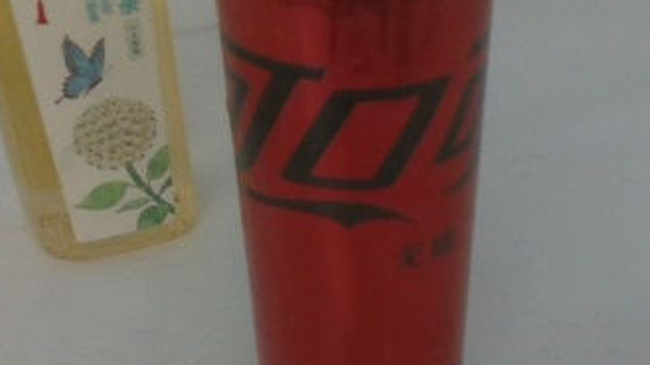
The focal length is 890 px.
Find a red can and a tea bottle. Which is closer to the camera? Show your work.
Red can: pixel (354, 208), depth: about 18.6 cm
Tea bottle: pixel (85, 95), depth: about 29.3 cm
Depths: 18.6 < 29.3
Closer: red can
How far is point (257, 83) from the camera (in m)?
0.177
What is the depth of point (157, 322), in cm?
30.0
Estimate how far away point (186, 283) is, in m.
0.319
